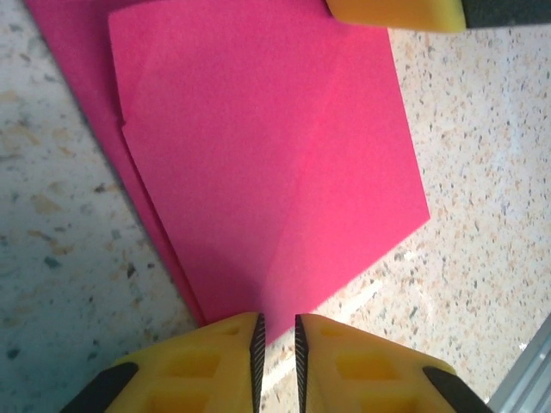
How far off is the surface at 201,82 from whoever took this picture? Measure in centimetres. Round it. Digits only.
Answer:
8
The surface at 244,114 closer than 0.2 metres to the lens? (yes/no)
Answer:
Yes
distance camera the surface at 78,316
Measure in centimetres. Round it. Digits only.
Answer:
7
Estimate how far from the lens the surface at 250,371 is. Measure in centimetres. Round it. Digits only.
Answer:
7
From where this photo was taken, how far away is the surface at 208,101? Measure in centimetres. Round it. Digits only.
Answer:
8
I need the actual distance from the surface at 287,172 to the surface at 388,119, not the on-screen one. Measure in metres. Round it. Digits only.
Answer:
0.05
